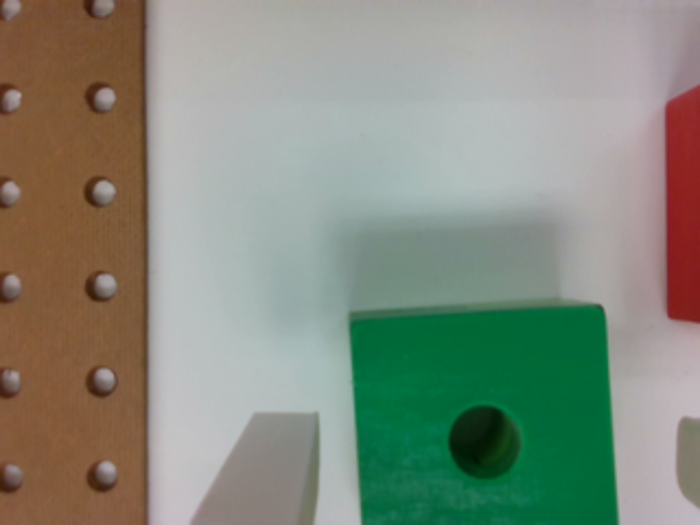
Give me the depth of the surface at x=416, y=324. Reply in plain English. The depth of the surface at x=416, y=324 is 0.042 metres.
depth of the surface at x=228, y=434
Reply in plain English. The surface at x=228, y=434 appears at a camera distance of 0.185 metres.
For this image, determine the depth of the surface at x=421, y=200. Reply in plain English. The distance from the camera to the surface at x=421, y=200 is 0.186 metres.
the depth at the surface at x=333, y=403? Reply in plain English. The camera's distance to the surface at x=333, y=403 comes out to 0.090 metres.
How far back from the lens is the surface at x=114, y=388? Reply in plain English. The camera's distance to the surface at x=114, y=388 comes out to 0.183 metres.
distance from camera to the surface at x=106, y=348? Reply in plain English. The range from the camera to the surface at x=106, y=348 is 0.183 metres.
